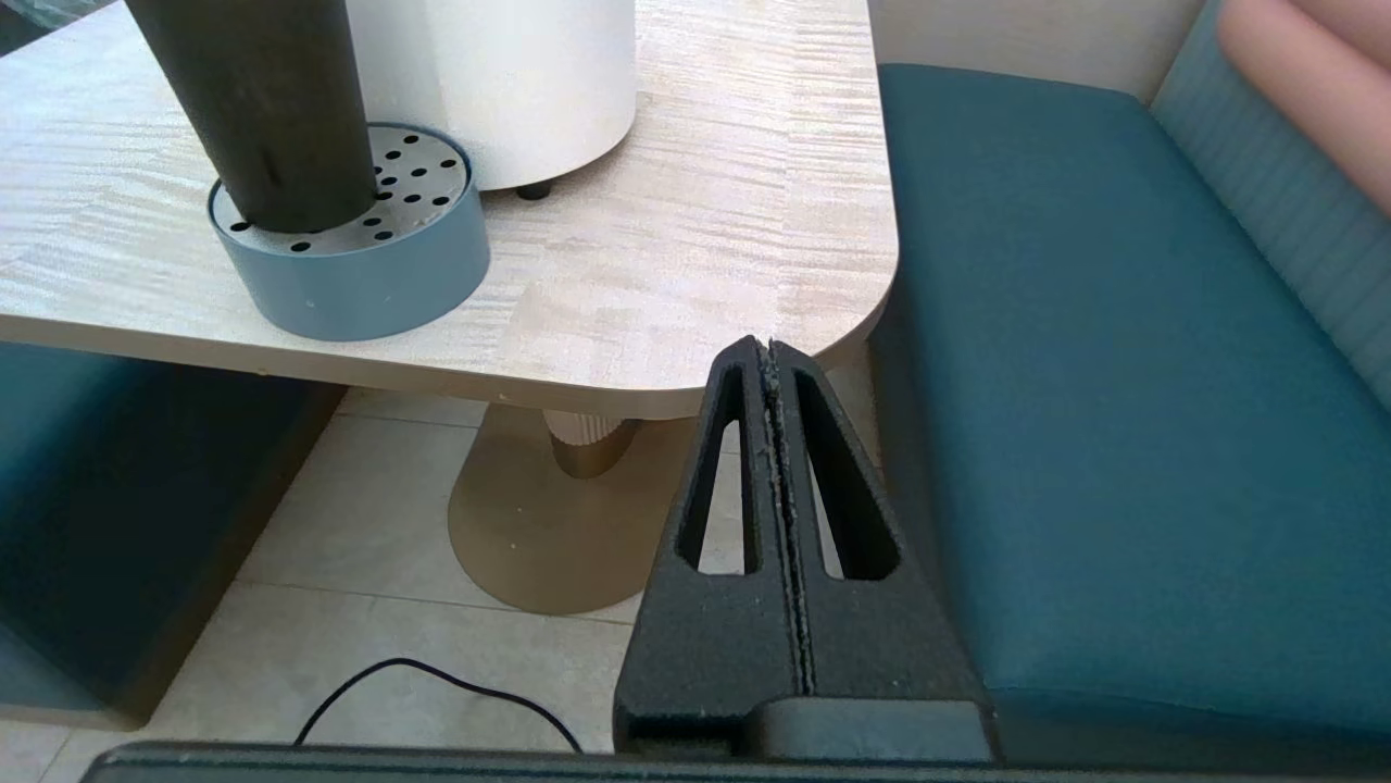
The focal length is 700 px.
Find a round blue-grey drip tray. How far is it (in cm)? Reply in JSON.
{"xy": [354, 281], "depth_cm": 31.0}
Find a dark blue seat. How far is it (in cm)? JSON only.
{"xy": [1137, 438], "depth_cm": 71.5}
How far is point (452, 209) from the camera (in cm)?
33.0
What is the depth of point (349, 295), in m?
0.314
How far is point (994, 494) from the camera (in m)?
0.662
